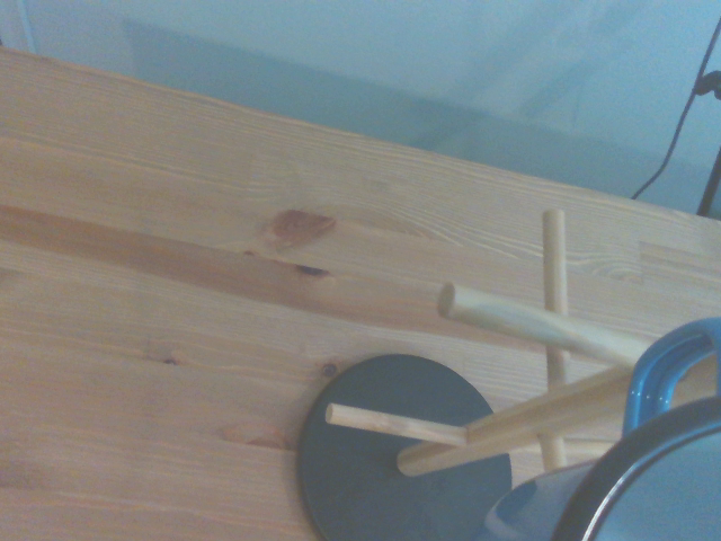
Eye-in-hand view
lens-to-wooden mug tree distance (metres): 0.475
